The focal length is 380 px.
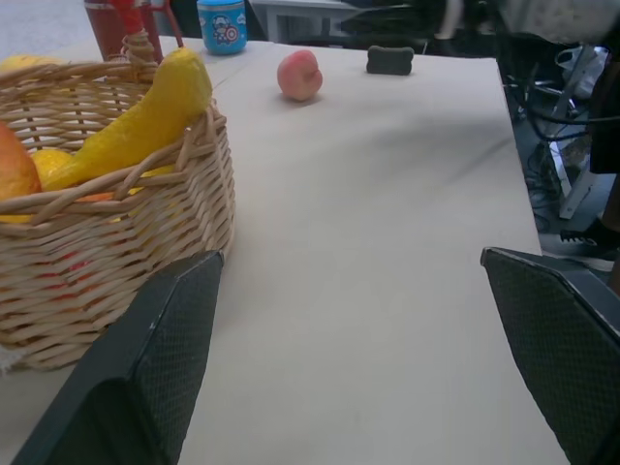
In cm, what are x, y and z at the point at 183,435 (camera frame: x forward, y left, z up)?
(7.3, 2.4, -3.9)

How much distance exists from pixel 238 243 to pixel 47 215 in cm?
13.7

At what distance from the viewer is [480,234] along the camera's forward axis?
0.279 meters

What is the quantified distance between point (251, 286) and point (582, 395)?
0.190 meters

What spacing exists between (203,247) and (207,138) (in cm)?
5.9

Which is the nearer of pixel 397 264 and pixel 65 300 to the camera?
pixel 65 300

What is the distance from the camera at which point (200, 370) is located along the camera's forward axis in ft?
0.272

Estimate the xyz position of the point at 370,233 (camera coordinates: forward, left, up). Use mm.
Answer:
(278, -44, 0)

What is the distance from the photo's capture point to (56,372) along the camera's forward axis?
0.623 ft

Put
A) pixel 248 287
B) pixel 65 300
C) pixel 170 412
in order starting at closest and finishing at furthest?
pixel 170 412, pixel 65 300, pixel 248 287

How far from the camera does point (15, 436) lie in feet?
0.546

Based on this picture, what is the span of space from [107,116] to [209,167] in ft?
0.575

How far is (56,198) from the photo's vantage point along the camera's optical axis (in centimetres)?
13.8

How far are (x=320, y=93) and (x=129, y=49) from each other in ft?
0.901

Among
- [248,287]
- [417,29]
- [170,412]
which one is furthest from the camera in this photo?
[417,29]

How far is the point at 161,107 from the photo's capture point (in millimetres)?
186

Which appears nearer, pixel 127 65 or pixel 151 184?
pixel 151 184

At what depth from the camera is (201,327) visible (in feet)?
0.279

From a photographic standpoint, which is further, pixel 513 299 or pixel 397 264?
pixel 397 264

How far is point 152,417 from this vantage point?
61 millimetres

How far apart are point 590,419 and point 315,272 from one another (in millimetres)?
188

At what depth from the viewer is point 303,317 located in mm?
218

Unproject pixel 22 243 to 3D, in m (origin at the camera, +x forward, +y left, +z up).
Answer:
(0.138, 0.105, -0.003)
